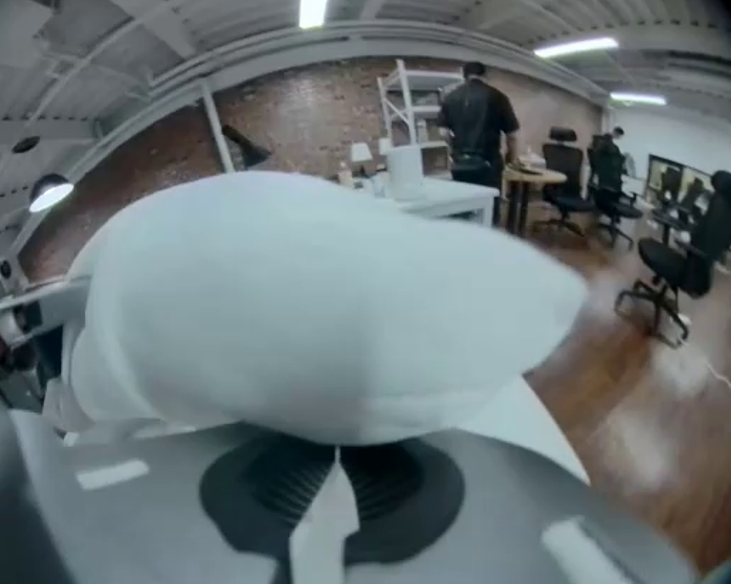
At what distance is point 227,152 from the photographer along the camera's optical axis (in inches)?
80.68

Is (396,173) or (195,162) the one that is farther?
(195,162)

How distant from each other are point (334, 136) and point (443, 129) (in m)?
1.753

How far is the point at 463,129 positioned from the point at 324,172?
1.981 metres

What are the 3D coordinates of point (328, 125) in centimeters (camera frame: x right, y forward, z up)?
(-41.6, 233.7, 214.9)

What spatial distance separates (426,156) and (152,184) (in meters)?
3.898

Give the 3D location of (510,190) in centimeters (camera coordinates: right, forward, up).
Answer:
(121.6, 155.2, 83.8)

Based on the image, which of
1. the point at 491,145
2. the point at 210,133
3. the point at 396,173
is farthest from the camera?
the point at 210,133

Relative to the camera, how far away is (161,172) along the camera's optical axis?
1916 millimetres

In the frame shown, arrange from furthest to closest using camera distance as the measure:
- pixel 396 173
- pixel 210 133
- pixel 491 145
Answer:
pixel 210 133
pixel 491 145
pixel 396 173

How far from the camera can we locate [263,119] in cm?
208.1

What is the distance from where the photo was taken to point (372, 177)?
1.009 meters

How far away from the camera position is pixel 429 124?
2407 mm

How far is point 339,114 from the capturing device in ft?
7.537

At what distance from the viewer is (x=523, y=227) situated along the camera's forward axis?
6.260 ft

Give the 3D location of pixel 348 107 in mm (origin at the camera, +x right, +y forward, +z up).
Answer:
(-151, 2274, 2388)

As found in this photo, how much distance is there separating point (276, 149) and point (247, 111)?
636 mm

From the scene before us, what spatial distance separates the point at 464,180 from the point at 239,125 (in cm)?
270.2

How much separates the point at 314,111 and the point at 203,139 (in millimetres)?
1475

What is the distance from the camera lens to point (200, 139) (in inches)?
76.19

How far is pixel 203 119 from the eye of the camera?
1.824 meters
